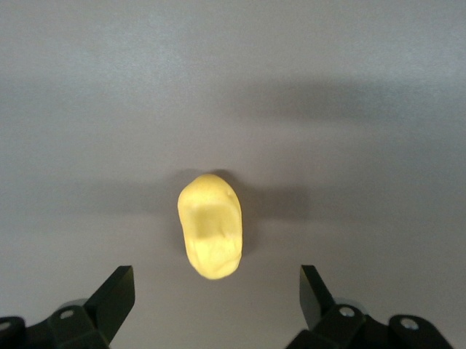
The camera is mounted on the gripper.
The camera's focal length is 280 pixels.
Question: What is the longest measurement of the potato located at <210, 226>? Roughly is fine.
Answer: It measures roughly 9 cm.

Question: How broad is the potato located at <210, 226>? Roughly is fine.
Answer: Maybe 5 cm.

